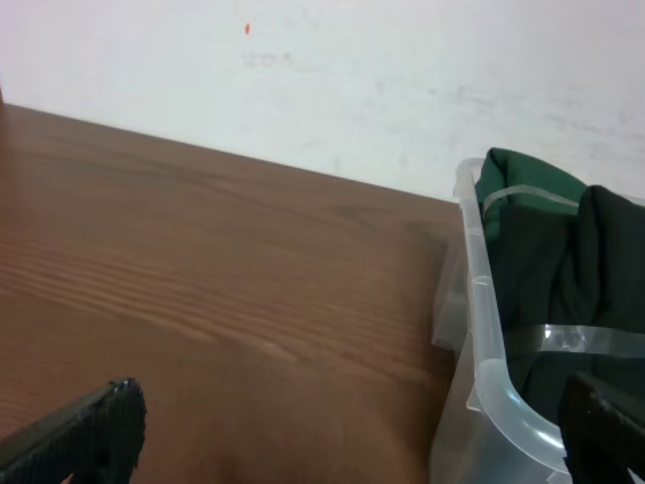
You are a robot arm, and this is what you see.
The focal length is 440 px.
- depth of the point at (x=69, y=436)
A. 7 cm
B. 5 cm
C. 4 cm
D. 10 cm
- A. 7 cm
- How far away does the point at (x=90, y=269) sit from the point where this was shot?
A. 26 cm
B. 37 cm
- B. 37 cm
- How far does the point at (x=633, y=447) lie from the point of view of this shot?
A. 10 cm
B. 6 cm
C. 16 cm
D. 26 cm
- B. 6 cm
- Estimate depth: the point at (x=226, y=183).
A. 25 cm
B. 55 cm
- B. 55 cm
